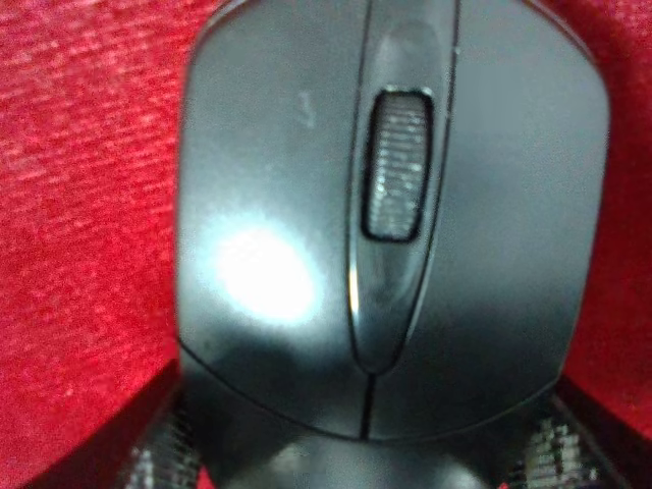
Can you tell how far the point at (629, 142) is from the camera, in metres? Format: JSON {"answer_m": 0.109}
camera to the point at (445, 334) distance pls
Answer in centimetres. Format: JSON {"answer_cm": 9.4}
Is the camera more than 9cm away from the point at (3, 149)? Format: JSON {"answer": true}
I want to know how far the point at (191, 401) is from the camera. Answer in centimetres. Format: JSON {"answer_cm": 9.7}
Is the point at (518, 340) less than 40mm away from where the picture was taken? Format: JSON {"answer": false}
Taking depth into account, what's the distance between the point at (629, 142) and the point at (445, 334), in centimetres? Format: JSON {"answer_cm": 5.0}
